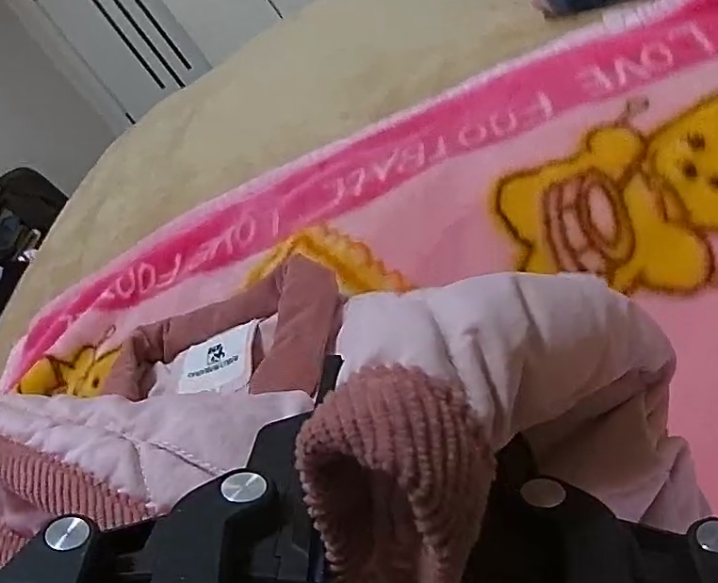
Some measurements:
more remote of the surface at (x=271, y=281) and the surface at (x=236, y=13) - The surface at (x=236, y=13).
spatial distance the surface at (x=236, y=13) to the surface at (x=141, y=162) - 1420 millimeters.
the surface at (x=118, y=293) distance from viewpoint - 653 millimeters.
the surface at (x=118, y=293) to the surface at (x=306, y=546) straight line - 644 millimeters.
